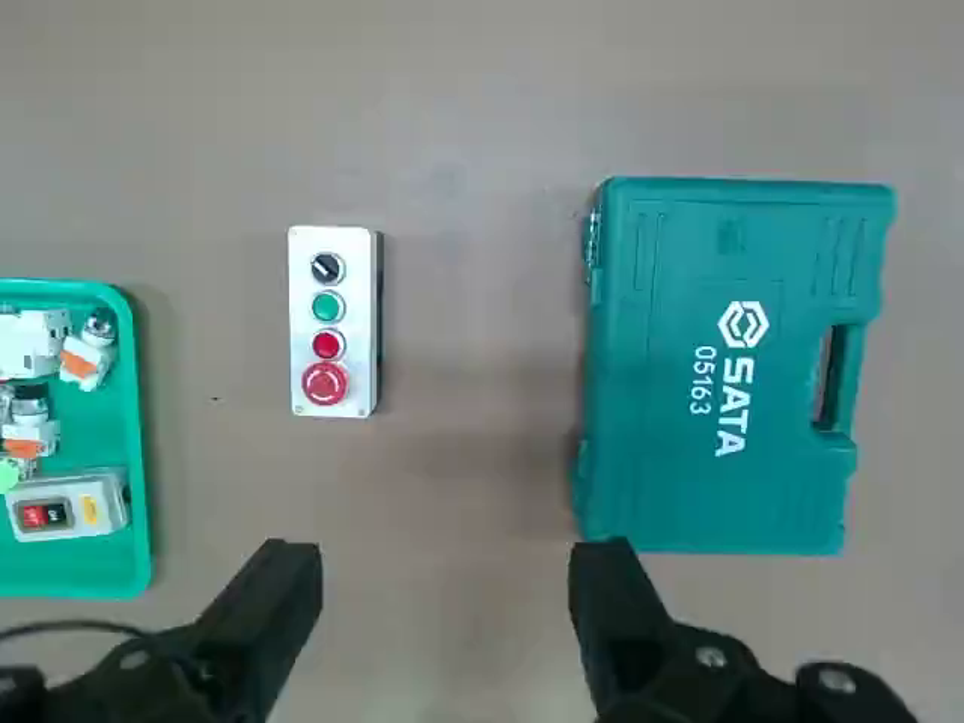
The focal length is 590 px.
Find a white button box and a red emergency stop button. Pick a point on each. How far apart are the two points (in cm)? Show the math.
White button box: pixel (332, 321), depth ≈ 50.8 cm
Red emergency stop button: pixel (324, 384), depth ≈ 50.7 cm
Difference across the image ≈ 5.6 cm
Depth difference = 50.8 - 50.7 = 0.1 cm
Total distance = sqrt(difference across the image^2 + depth difference^2) = sqrt(5.6^2 + 0.1^2) = 5.6 cm
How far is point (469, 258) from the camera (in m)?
0.567
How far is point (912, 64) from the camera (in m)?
0.535
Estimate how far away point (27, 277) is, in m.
0.572
